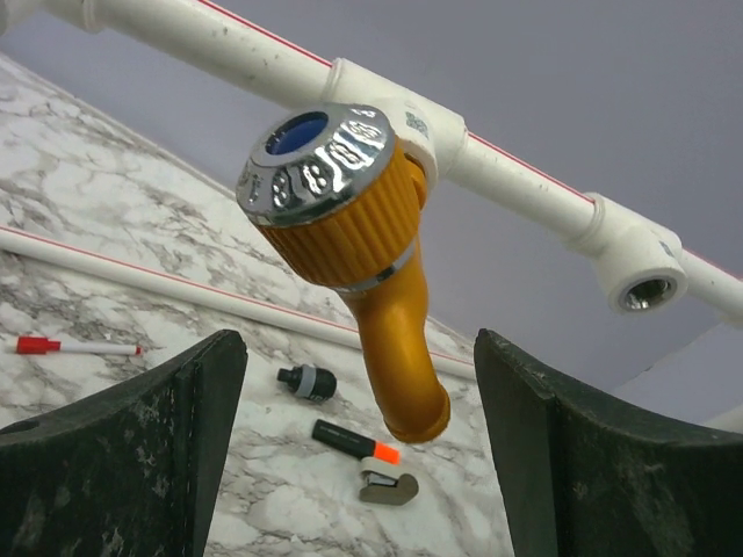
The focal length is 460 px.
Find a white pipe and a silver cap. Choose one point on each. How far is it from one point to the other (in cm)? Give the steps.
White pipe: at (16, 240), depth ≈ 46.4 cm
Silver cap: at (329, 150), depth ≈ 9.9 cm
Gap across the image ≈ 36.0 cm
Depth gap = 46.4 - 9.9 = 36.5 cm
Straight-line distance = √(gap across the image² + depth gap²) = √(36.0² + 36.5²) = 51.3 cm
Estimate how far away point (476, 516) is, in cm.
54.2
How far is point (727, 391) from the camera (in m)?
0.590
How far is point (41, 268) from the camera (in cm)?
48.1
